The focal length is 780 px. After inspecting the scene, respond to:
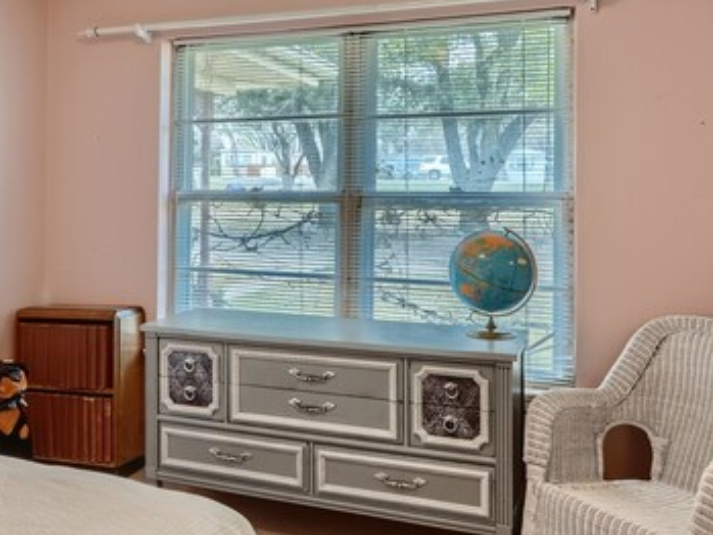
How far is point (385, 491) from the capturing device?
112 inches

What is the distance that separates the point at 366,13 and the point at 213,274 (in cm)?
141

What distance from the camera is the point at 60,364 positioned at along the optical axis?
3523 mm

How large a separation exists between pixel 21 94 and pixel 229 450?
1.97 m

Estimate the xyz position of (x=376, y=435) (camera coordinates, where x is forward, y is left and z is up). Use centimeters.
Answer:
(285, -6, -59)

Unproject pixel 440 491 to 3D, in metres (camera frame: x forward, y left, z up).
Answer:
(2.80, -0.28, -0.76)

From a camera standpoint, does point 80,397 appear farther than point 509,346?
Yes

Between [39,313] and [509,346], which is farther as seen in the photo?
[39,313]

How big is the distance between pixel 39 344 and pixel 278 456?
1.36m

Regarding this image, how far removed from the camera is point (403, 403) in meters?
2.81

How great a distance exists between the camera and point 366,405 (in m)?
2.85

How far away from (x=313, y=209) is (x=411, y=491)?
1288 mm

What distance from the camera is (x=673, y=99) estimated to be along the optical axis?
2.93 metres

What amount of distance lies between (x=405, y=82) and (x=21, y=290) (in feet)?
6.82

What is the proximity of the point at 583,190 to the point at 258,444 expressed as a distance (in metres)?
1.57

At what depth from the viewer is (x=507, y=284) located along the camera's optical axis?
2.85 metres

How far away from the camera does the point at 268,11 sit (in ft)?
11.1

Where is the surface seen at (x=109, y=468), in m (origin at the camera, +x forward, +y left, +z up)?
(3.48, 1.11, -0.90)

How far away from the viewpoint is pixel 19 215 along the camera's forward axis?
3.61 metres

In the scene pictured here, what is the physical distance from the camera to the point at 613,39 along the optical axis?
2971 millimetres

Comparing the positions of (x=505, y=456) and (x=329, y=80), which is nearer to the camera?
(x=505, y=456)
